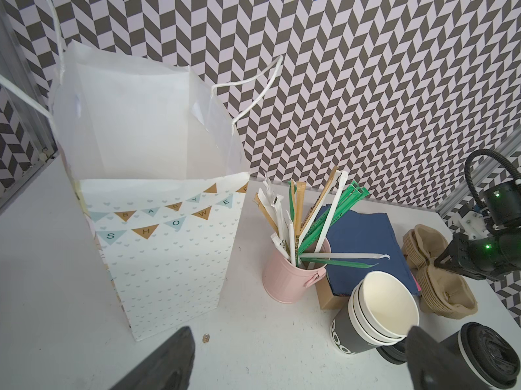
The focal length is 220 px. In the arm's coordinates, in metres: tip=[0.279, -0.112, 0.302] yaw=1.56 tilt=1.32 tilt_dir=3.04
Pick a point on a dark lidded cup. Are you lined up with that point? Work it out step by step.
Dark lidded cup: at (487, 354)
Going straight down, the gripper lands: below the image
Error right in the image ≈ 0.382 m
Error up in the image ≈ 0.074 m
Image right, in the arm's axes = (cos(yaw), sin(yaw)) = (cos(1.56), sin(1.56)) = (0.011, 1.000)
Image up, in the arm's axes = (-sin(yaw), cos(yaw)) = (-1.000, 0.011)
Move = error right × image right + error up × image up = 0.382 × (0.011, 1.000) + 0.074 × (-1.000, 0.011) = (-0.070, 0.383) m
New position = tip + move = (0.279, -0.112) + (-0.070, 0.383) = (0.209, 0.271) m
Distance to move = √((-0.070)² + 0.383²) = 0.389 m
Lined up (within 0.02 m)? 0.389 ≥ 0.02, so no
